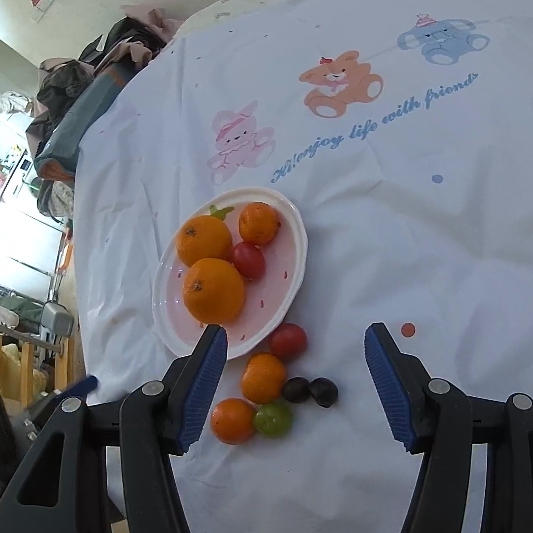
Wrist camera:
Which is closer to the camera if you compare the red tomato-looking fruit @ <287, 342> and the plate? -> the red tomato-looking fruit
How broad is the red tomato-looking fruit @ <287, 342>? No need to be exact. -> 29 mm
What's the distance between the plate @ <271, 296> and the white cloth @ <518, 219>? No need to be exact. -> 230 mm
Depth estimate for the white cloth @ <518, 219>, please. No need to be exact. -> 184 mm
